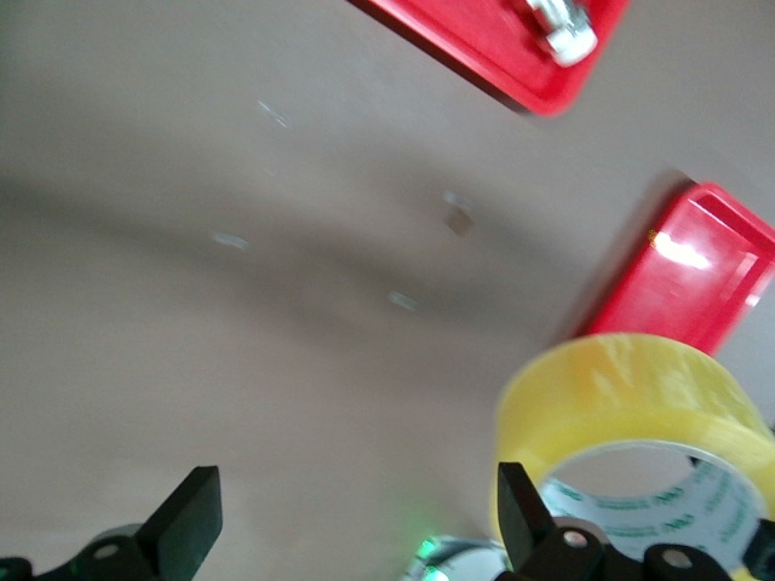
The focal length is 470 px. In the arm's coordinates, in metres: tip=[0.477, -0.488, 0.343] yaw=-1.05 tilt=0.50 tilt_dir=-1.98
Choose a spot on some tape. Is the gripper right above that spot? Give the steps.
Tape: pixel (601, 392)
Spot straight below the gripper: (267, 201)
Gap right in the picture ≈ 0.147 m
Gap up in the picture ≈ -0.038 m
Picture right, in the arm's axes = (cos(yaw), sin(yaw)) = (cos(-1.05), sin(-1.05)) = (0.498, -0.867)
Picture up, in the arm's axes = (-sin(yaw), cos(yaw)) = (0.867, 0.498)
Move = gap right × picture right + gap up × picture up = 0.147 × (0.498, -0.867) + (-0.038) × (0.867, 0.498) = (0.040, -0.146) m
Target = tip + move = (0.477, -0.488) + (0.040, -0.146) = (0.517, -0.634) m
Length of the move = √(0.040² + (-0.146)²) = 0.151 m
Lined up (within 0.02 m)? 0.151 ≥ 0.02, so no
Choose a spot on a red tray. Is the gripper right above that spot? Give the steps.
Red tray: pixel (486, 39)
Spot straight below the gripper: (267, 201)
Gap right in the picture ≈ 0.228 m
Gap up in the picture ≈ 0.139 m
Picture right, in the arm's axes = (cos(yaw), sin(yaw)) = (cos(-1.05), sin(-1.05)) = (0.498, -0.867)
Picture up, in the arm's axes = (-sin(yaw), cos(yaw)) = (0.867, 0.498)
Move = gap right × picture right + gap up × picture up = 0.228 × (0.498, -0.867) + 0.139 × (0.867, 0.498) = (0.234, -0.128) m
Target = tip + move = (0.477, -0.488) + (0.234, -0.128) = (0.711, -0.616) m
Length of the move = √(0.234² + (-0.128)²) = 0.267 m
Lined up (within 0.02 m)? 0.267 ≥ 0.02, so no
